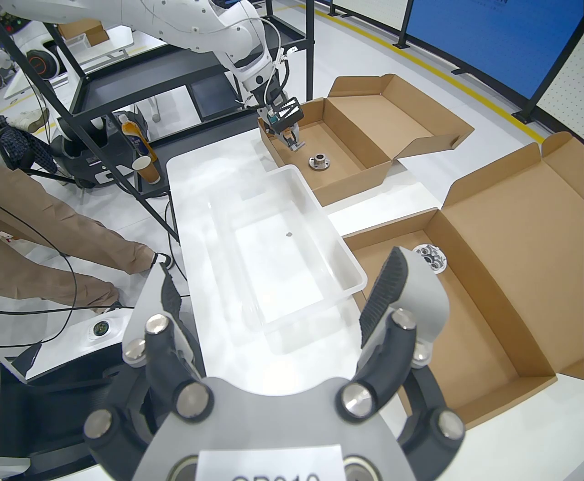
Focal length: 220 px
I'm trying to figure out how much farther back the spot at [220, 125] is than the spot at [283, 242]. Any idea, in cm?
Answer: ~56 centimeters.
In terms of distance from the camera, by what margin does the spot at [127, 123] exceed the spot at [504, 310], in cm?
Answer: ~54 centimeters.
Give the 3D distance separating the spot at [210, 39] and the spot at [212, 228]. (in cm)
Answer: ~36 centimeters.
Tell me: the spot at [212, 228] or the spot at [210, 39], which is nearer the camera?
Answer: The spot at [210, 39].
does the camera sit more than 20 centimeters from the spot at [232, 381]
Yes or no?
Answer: Yes.
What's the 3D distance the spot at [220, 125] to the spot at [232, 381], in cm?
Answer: ~105 centimeters.
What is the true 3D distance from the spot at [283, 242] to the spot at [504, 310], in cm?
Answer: ~40 centimeters.
